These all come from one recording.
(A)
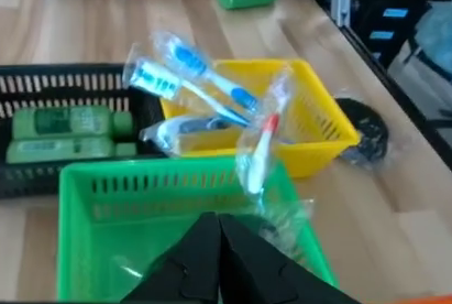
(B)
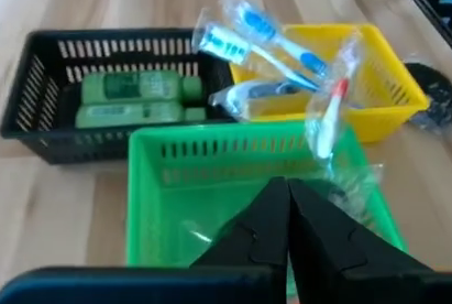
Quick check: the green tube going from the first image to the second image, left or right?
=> Right
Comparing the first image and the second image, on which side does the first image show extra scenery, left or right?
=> Right
